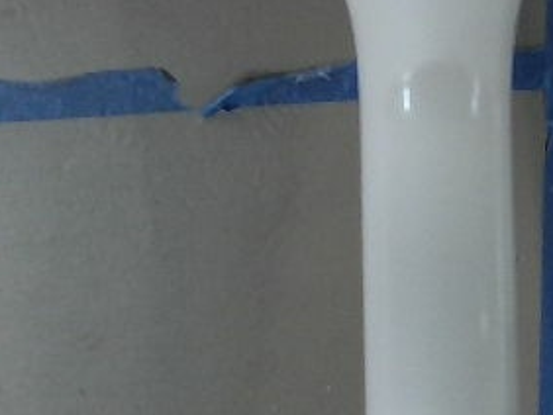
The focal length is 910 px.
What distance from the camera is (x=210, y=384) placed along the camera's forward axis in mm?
221

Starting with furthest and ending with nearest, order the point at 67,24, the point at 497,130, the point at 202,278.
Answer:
the point at 202,278, the point at 67,24, the point at 497,130

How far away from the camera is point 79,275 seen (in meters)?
0.211

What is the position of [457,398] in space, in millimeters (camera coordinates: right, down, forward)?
(30, 32, 151)

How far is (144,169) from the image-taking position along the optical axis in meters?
0.201

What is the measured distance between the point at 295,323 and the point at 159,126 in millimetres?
56

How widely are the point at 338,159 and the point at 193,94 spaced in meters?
0.034

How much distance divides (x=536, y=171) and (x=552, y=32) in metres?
0.031

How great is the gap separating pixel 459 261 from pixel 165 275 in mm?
84

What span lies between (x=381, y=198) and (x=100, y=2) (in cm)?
7.7

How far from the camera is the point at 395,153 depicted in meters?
0.145

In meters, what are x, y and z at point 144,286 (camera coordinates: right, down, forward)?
(-0.030, 0.018, 0.212)

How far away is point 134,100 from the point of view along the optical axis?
0.195 m

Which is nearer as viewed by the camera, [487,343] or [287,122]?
[487,343]

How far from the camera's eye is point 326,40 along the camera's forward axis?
18.8 centimetres

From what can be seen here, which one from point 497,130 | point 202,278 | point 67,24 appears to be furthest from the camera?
point 202,278

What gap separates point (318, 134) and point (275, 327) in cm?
4.9

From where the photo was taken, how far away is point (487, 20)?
0.137 m

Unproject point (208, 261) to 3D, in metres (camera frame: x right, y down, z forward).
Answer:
(-0.015, 0.012, 0.209)

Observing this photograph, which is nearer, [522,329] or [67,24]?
[67,24]

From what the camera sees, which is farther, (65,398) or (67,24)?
(65,398)

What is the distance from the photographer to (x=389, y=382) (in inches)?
6.06

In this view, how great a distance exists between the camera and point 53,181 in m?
0.202
